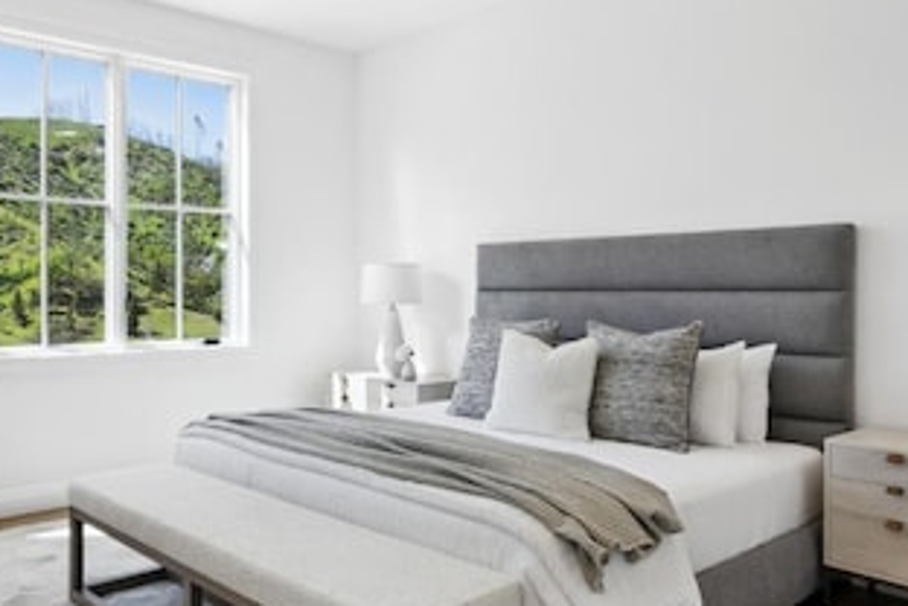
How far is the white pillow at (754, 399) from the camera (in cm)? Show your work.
Edges: (759, 344), (749, 444)
True size ≈ 39.5 cm
Size in pixels = √((759 - 749)² + (444 - 344)²) = 100 px
Focal length ≈ 850 px
Distance from the camera = focal length × true size / size in pixels = 850 × 39.5 / 100 = 335.8 cm
